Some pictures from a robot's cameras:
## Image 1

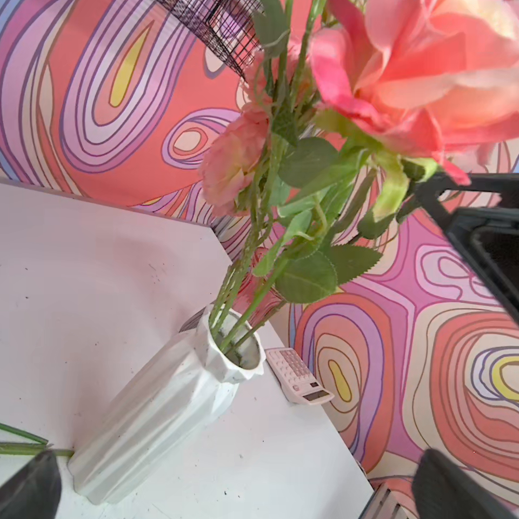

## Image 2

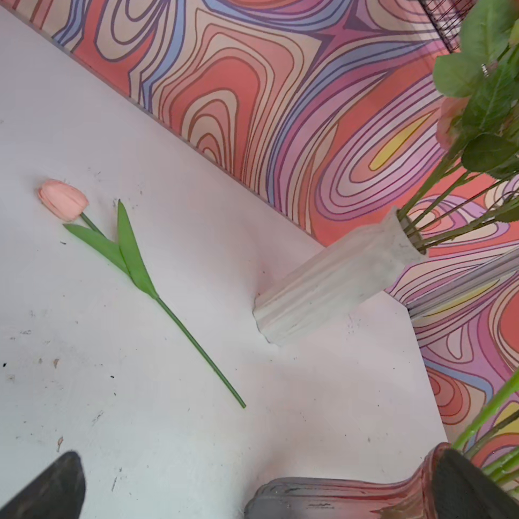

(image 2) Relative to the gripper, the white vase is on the right.
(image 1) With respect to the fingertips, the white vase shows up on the left side of the frame.
